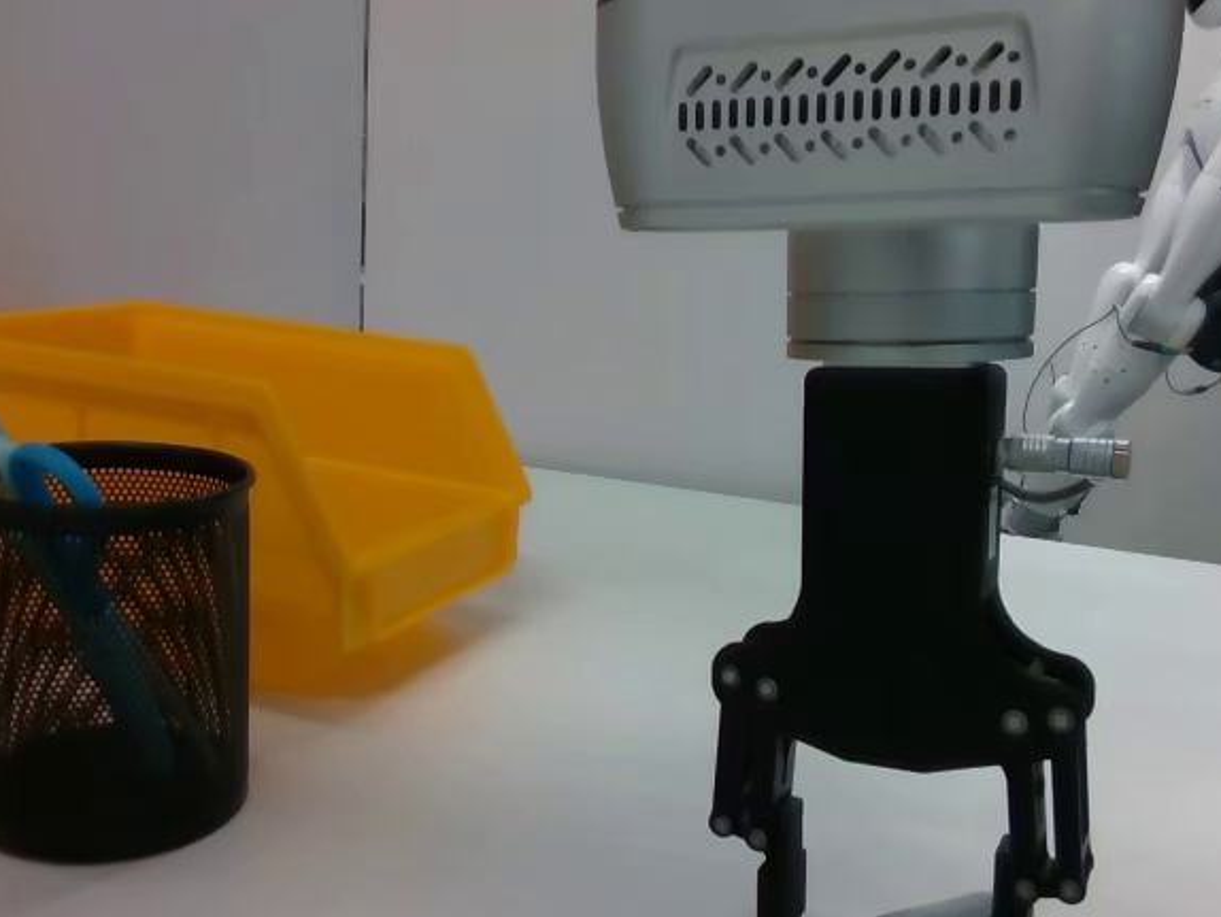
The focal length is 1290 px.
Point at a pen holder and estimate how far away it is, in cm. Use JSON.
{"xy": [107, 613], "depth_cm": 35.4}
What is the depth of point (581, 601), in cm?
62.5
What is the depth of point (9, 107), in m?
0.582
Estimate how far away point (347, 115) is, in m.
0.859
